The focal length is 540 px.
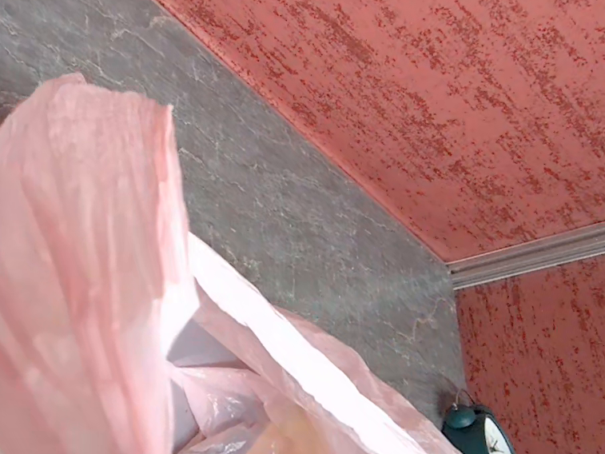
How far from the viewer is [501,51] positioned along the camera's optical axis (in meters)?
0.729

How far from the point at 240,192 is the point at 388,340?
0.993 ft

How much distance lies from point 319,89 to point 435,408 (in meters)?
0.442

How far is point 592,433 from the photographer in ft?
3.019

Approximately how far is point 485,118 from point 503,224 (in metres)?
0.250

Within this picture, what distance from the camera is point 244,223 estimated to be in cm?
62.4

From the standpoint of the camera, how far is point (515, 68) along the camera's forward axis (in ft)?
2.464

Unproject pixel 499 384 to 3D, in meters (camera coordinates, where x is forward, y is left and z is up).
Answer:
(1.008, -0.285, -0.228)

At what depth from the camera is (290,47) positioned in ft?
2.322

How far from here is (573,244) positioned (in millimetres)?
1030

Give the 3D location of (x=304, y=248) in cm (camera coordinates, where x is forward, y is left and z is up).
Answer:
(71.0, 0.5, -2.4)

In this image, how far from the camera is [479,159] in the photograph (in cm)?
88.8

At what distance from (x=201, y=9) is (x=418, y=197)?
46.8cm

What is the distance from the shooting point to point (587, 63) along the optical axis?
75.0 centimetres

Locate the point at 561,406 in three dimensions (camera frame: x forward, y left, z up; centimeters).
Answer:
(95.5, -34.6, -23.8)

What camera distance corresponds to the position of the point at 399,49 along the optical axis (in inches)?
28.29

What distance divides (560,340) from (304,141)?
49.3 cm
